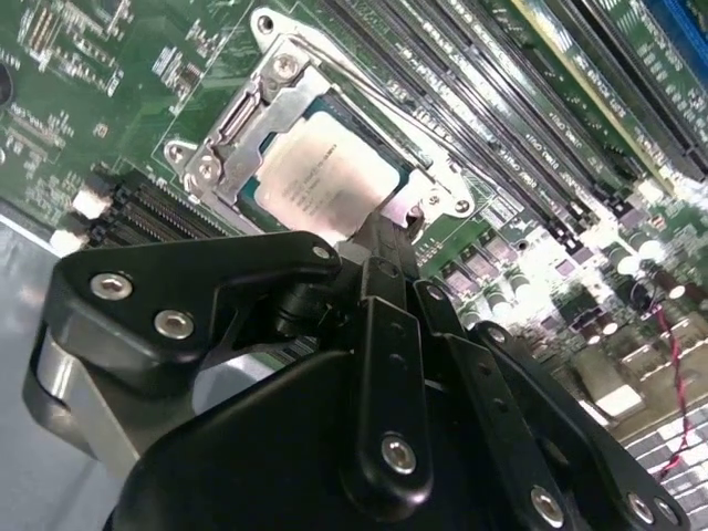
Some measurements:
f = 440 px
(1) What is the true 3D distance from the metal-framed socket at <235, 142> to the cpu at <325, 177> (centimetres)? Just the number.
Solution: 3.4
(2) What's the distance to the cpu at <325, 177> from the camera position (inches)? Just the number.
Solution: 6.3
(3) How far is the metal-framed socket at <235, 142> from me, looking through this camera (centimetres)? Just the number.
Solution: 15.5
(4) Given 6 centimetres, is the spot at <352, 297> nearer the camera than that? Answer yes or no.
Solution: no
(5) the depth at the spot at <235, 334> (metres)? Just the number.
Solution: 0.100
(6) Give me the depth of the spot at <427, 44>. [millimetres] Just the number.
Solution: 142
